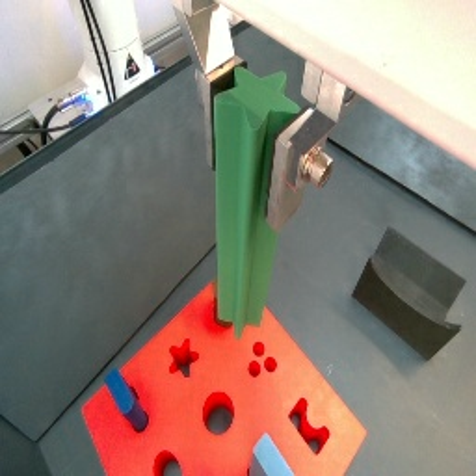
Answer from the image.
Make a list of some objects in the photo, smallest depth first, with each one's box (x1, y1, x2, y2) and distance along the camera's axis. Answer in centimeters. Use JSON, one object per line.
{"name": "red shape sorter board", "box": [84, 284, 366, 476], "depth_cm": 35.8}
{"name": "black curved block", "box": [353, 229, 465, 359], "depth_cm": 45.4}

